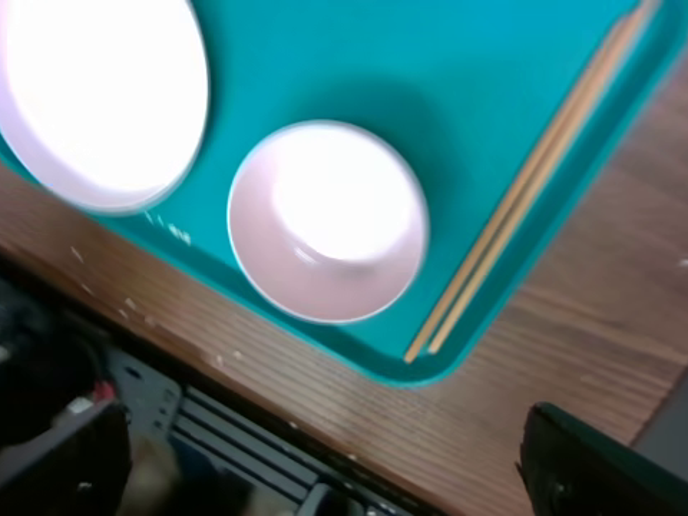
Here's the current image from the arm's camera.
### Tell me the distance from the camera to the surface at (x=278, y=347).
~38cm

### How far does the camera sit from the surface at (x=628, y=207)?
~28cm

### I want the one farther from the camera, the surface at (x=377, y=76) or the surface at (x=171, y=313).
the surface at (x=171, y=313)

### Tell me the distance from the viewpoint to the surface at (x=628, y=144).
~27cm

